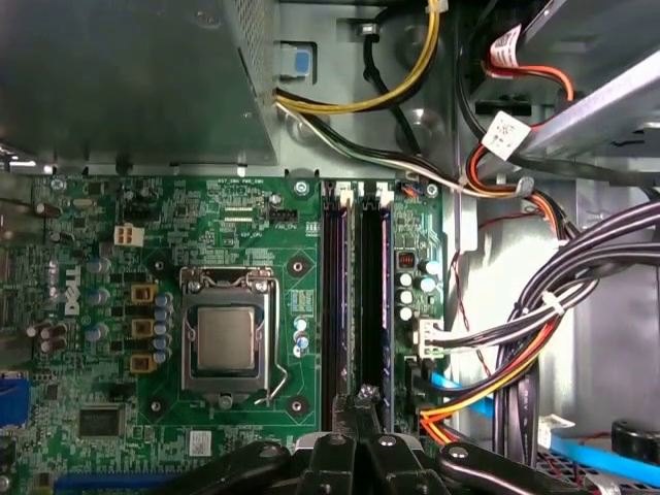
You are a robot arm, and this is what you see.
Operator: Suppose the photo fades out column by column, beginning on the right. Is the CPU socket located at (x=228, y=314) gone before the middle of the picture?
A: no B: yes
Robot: A
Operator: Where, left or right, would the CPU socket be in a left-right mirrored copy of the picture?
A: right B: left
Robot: A
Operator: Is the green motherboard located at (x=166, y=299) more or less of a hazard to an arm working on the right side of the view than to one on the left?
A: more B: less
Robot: B
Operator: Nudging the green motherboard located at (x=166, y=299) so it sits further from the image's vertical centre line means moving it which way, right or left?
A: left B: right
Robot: A
